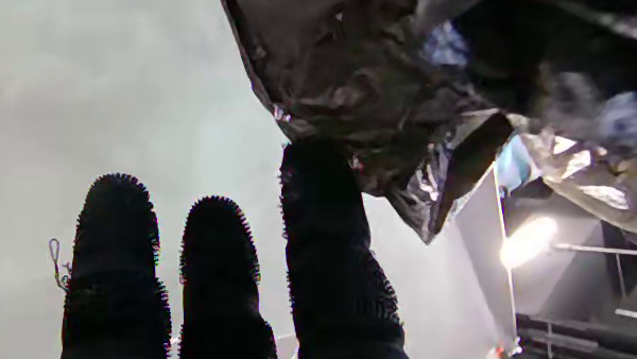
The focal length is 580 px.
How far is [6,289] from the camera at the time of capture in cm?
46.2

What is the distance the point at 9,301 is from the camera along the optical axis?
46.3 cm

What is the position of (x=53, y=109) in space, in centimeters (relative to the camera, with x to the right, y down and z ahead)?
(-24.3, -6.3, 50.1)

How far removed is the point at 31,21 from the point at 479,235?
1121 millimetres

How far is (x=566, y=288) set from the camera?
4.45m

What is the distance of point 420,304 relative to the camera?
107.3 centimetres

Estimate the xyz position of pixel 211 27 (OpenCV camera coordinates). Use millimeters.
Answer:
(-124, -177, 653)

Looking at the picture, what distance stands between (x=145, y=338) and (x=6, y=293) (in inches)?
17.19

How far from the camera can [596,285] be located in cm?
450.6

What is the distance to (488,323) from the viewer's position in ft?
4.59

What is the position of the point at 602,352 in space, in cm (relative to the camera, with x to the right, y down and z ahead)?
(152.3, 92.5, 351.7)

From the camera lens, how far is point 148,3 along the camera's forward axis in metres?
0.59

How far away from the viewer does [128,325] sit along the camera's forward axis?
0.10m

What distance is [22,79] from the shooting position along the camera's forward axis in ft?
1.58
